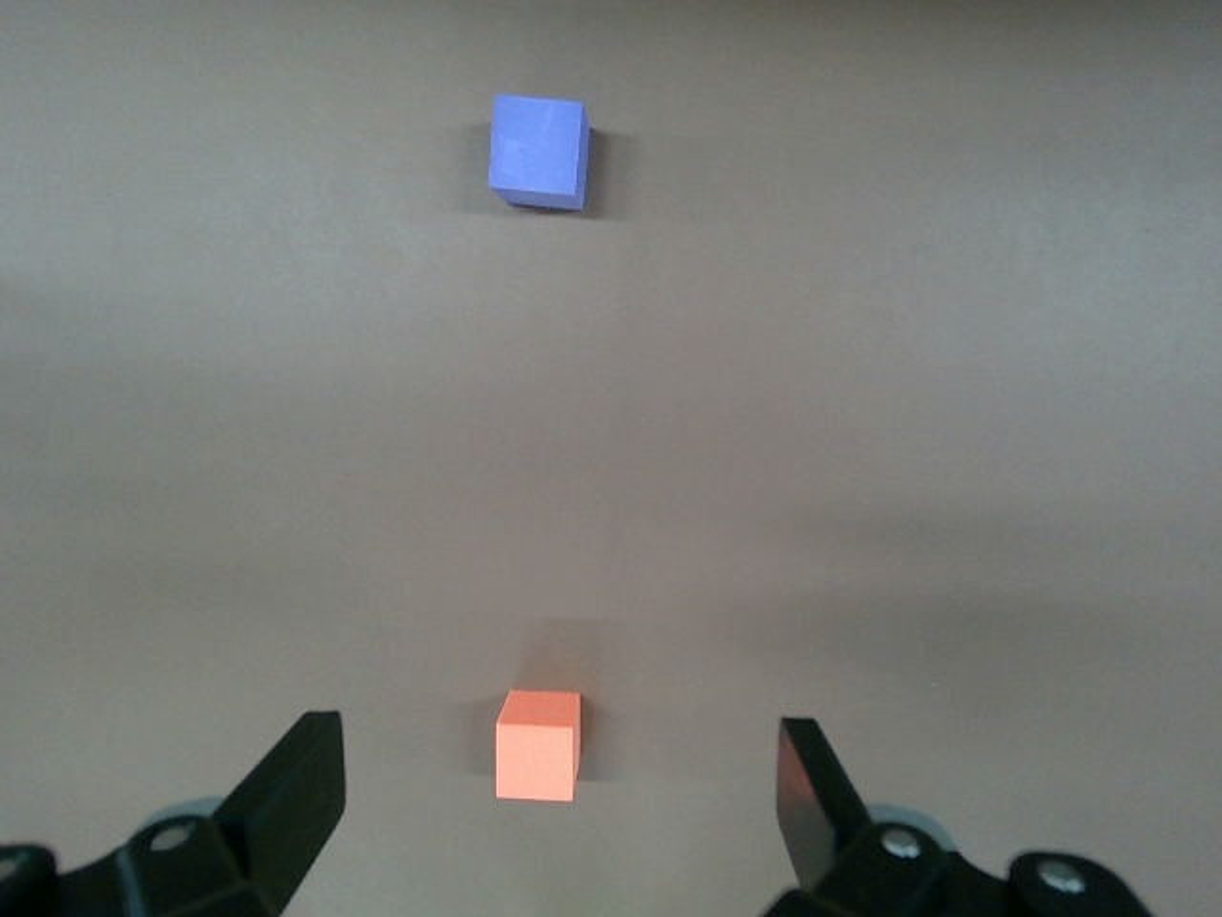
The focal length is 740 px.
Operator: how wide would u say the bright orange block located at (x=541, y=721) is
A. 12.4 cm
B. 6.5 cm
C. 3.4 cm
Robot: B
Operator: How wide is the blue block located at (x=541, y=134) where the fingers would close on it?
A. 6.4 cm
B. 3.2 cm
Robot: A
